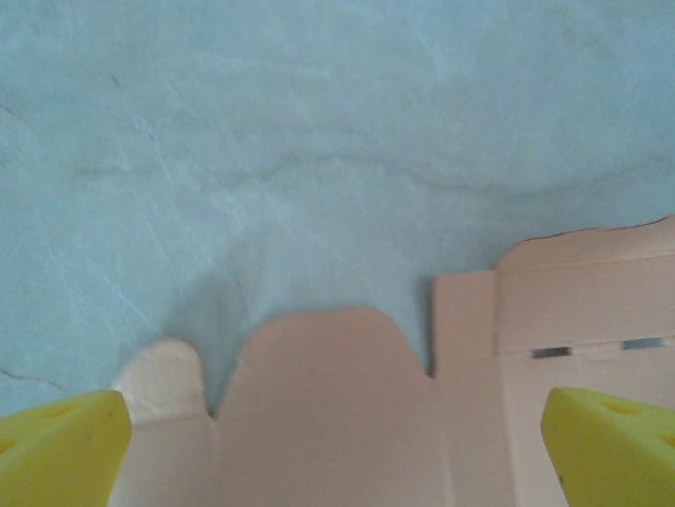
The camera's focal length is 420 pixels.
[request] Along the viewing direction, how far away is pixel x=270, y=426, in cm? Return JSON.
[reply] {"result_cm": 17.8}
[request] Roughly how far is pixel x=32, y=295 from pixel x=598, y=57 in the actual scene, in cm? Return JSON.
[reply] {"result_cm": 32.8}
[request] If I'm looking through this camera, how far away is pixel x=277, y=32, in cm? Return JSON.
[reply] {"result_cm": 19.8}
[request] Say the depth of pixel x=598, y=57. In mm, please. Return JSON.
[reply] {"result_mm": 254}
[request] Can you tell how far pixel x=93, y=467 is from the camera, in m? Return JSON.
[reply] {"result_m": 0.081}
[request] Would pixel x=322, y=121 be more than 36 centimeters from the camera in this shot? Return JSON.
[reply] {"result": false}
